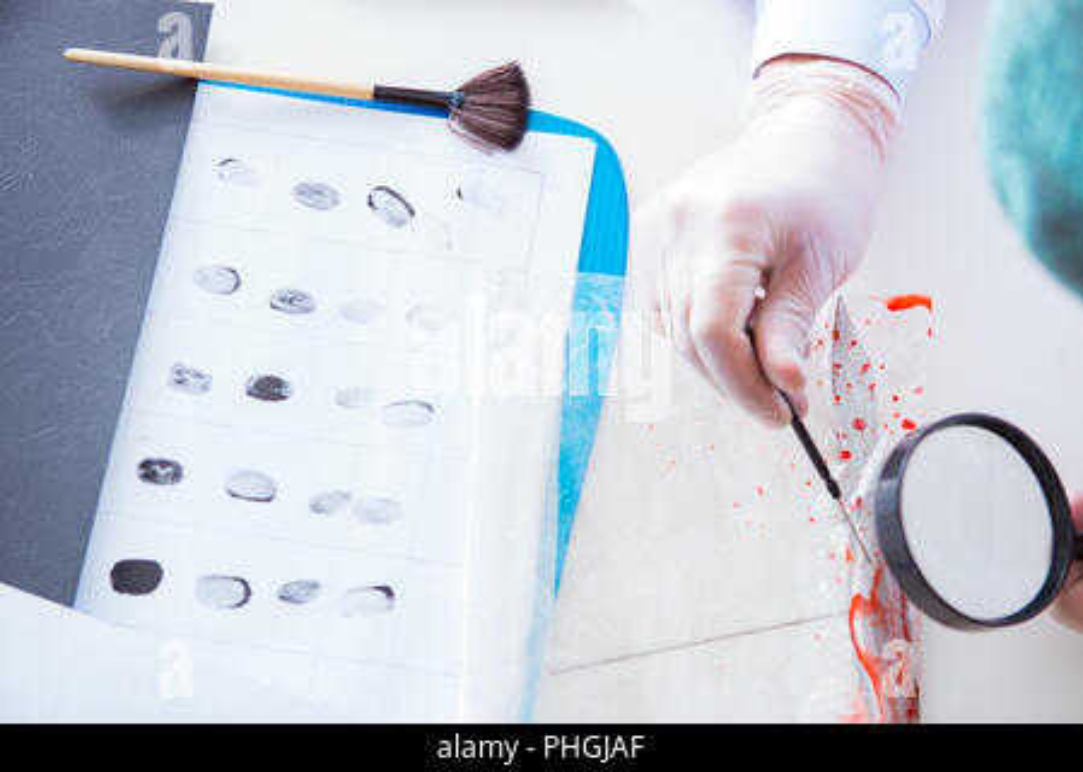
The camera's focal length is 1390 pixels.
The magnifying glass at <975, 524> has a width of 8.5cm.
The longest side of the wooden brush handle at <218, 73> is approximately 14.8cm.
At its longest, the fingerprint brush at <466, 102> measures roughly 22.5cm.
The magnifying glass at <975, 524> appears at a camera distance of 55.7cm.
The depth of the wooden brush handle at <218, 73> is 66.2cm.
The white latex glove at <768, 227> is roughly 8.8cm across.
